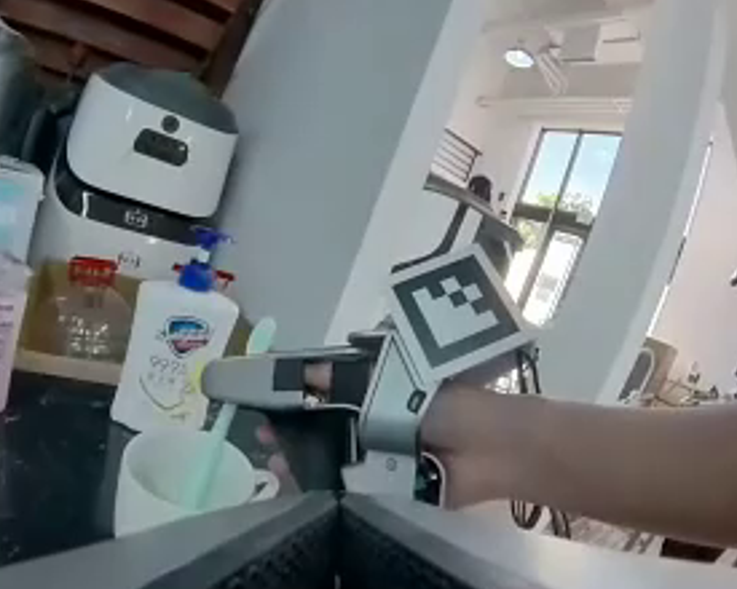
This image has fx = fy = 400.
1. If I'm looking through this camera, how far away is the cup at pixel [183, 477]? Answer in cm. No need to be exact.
~22 cm
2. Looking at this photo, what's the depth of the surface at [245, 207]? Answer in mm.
~1307 mm
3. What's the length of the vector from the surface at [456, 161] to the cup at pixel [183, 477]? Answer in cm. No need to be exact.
~722 cm
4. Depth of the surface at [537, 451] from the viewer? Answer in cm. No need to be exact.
~19 cm
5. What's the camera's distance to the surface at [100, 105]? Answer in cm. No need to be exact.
~98 cm
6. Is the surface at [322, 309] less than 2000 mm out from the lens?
Yes
